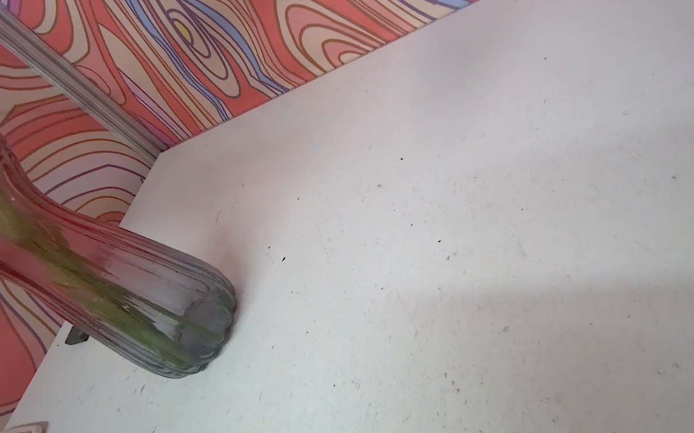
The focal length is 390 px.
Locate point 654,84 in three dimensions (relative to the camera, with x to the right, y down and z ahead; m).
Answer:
(0.201, -0.080, 0.256)

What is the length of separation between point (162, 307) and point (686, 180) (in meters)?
0.363

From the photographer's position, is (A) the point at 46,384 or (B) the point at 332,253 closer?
(B) the point at 332,253

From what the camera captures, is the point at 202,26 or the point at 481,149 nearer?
the point at 481,149

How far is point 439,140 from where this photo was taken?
0.344 meters

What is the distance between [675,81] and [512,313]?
17.6 cm

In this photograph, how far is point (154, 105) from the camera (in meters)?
0.743

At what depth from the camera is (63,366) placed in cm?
51.8

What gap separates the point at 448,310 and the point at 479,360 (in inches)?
1.45

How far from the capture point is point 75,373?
491mm

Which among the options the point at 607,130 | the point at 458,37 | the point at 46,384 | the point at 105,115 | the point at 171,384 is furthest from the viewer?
the point at 105,115

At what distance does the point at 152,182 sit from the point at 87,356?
0.318 metres

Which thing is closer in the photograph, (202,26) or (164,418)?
(164,418)

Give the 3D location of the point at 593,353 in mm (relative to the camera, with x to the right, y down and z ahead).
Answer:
(125, 66, 191)

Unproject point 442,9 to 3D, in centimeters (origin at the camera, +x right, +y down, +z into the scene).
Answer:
(11.5, -23.4, 48.5)

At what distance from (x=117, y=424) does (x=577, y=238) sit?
43.8 centimetres

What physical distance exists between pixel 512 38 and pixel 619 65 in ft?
0.349

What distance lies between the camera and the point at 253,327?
0.346 metres

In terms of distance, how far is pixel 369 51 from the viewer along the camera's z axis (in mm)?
552

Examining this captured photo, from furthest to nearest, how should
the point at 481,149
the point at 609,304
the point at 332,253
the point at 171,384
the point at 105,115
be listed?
1. the point at 105,115
2. the point at 171,384
3. the point at 332,253
4. the point at 481,149
5. the point at 609,304

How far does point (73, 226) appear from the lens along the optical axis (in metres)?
0.286

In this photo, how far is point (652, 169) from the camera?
0.226 metres

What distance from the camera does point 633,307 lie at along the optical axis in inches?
7.58
